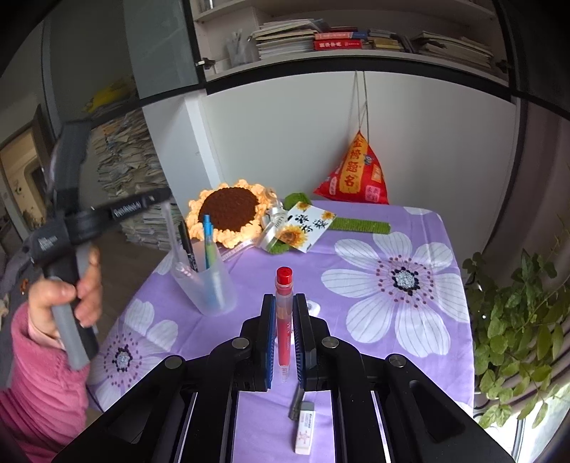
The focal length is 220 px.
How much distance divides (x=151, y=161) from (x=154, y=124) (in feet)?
0.946

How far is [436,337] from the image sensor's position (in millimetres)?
221

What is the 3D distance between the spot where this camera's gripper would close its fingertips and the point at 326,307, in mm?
185

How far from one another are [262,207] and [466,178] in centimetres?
64.1

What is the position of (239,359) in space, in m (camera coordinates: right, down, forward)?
(-0.016, 0.043, 0.072)

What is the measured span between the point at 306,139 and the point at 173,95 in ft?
1.400

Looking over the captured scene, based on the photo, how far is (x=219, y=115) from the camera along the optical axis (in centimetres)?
62.3

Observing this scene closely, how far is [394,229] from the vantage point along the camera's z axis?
39.1 cm

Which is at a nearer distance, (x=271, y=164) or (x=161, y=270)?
(x=161, y=270)

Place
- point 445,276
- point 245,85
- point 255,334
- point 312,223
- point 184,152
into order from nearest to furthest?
point 255,334 → point 445,276 → point 312,223 → point 245,85 → point 184,152

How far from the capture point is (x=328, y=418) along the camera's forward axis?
0.179 m

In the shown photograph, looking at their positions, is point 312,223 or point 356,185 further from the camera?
point 356,185

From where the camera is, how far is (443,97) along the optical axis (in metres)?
0.376

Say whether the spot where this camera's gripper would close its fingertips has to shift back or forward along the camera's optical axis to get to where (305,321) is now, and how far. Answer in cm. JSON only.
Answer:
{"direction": "back", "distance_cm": 3.5}

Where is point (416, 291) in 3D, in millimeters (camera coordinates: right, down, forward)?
(203, 72, 284)

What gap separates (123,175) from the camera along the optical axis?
39.98 inches

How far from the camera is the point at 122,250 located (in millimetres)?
1454

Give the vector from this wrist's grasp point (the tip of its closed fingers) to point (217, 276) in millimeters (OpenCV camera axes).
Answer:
(-86, 6, 143)

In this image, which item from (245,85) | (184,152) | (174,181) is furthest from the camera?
(174,181)

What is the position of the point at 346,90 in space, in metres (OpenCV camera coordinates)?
(0.171, -0.415, 0.472)

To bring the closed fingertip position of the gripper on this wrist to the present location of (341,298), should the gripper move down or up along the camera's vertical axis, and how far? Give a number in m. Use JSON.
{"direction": "down", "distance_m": 0.043}

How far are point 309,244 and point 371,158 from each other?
0.307 metres

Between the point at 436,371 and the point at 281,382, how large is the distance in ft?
0.634

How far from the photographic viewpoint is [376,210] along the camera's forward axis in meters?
0.444

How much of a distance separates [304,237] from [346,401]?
336mm

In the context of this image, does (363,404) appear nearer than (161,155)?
Yes

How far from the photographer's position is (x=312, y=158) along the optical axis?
0.644 meters
